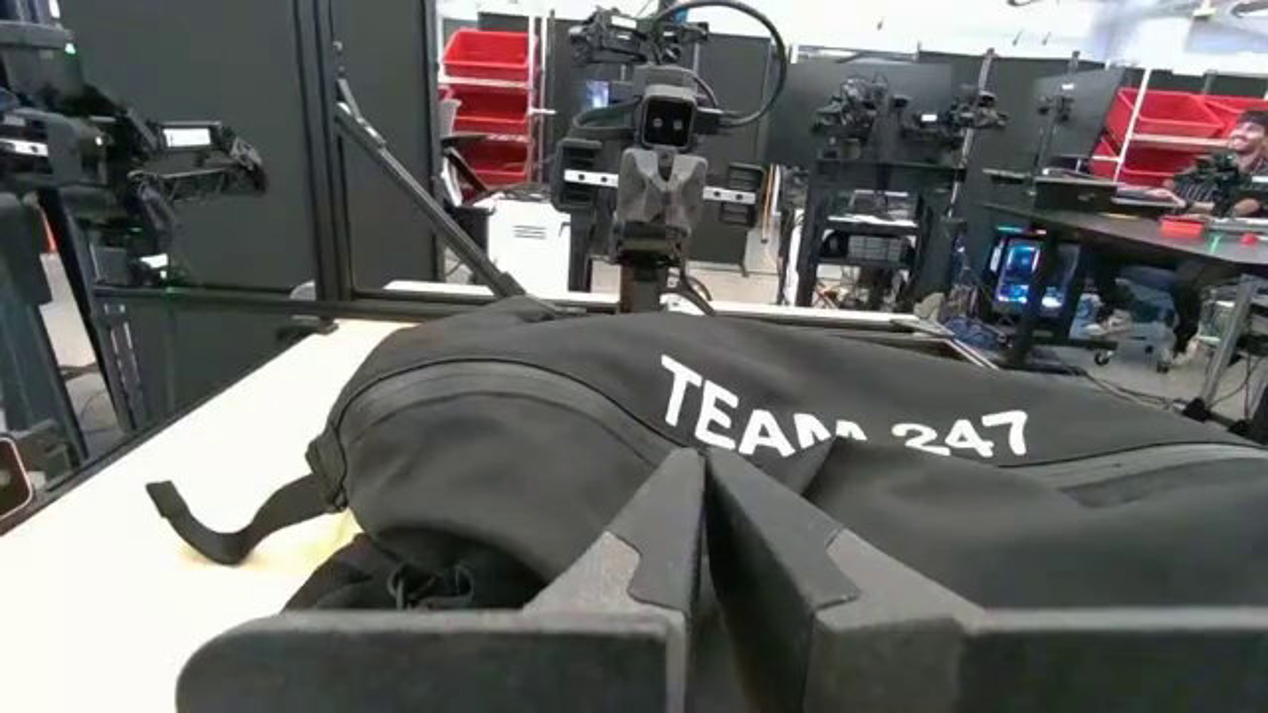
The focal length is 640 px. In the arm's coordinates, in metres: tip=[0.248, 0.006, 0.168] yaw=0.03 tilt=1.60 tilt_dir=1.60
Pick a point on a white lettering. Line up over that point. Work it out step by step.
White lettering: at (763, 434)
Going straight down, the gripper lands: below the picture
Gap right in the picture ≈ 0.062 m
Gap up in the picture ≈ 0.208 m
Picture right, in the arm's axes = (cos(yaw), sin(yaw)) = (cos(0.03), sin(0.03)) = (1.000, 0.030)
Picture up, in the arm's axes = (-sin(yaw), cos(yaw)) = (-0.030, 1.000)
Move = gap right × picture right + gap up × picture up = 0.062 × (1.000, 0.030) + 0.208 × (-0.030, 1.000) = (0.056, 0.210) m
Goal = tip + move = (0.248, 0.006) + (0.056, 0.210) = (0.304, 0.216) m
Distance to move = √(0.056² + 0.210²) = 0.217 m
Lined up already (within 0.02 m)? 0.217 ≥ 0.02, so no
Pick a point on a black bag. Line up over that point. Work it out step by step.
Black bag: at (1055, 496)
Going straight down, the gripper lands: below the picture
Gap right in the picture ≈ 0.175 m
Gap up in the picture ≈ 0.142 m
Picture right, in the arm's axes = (cos(yaw), sin(yaw)) = (cos(0.03), sin(0.03)) = (1.000, 0.030)
Picture up, in the arm's axes = (-sin(yaw), cos(yaw)) = (-0.030, 1.000)
Move = gap right × picture right + gap up × picture up = 0.175 × (1.000, 0.030) + 0.142 × (-0.030, 1.000) = (0.171, 0.147) m
Goal = tip + move = (0.248, 0.006) + (0.171, 0.147) = (0.419, 0.153) m
Distance to move = √(0.171² + 0.147²) = 0.225 m
Lined up already (within 0.02 m)? 0.225 ≥ 0.02, so no
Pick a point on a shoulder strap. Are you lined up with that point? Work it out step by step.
Shoulder strap: at (292, 506)
Going straight down, the gripper lands: below the picture
Gap right in the picture ≈ -0.180 m
Gap up in the picture ≈ 0.190 m
Picture right, in the arm's axes = (cos(yaw), sin(yaw)) = (cos(0.03), sin(0.03)) = (1.000, 0.030)
Picture up, in the arm's axes = (-sin(yaw), cos(yaw)) = (-0.030, 1.000)
Move = gap right × picture right + gap up × picture up = -0.180 × (1.000, 0.030) + 0.190 × (-0.030, 1.000) = (-0.186, 0.185) m
Goal = tip + move = (0.248, 0.006) + (-0.186, 0.185) = (0.062, 0.191) m
Distance to move = √((-0.186)² + 0.185²) = 0.262 m
Lined up (within 0.02 m)? 0.262 ≥ 0.02, so no
